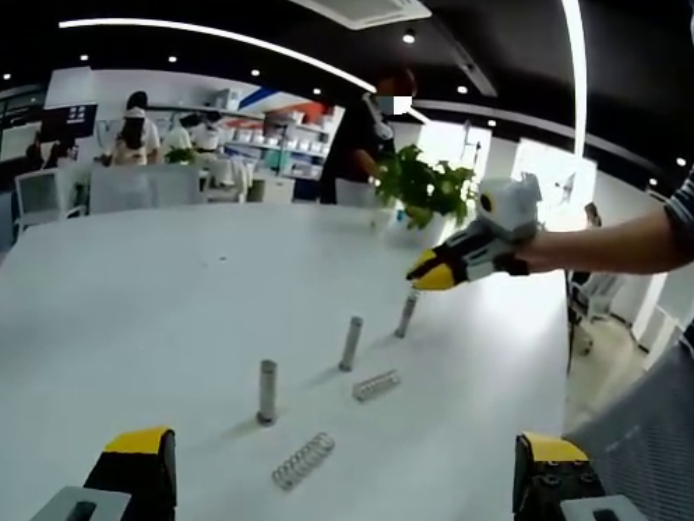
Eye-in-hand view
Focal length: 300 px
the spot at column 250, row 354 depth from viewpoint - 11.1 in
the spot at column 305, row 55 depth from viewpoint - 157.1 in
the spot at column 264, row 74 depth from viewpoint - 174.1 in
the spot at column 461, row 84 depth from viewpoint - 161.1 in
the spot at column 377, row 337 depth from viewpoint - 14.3 in
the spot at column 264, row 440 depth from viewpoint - 7.2 in
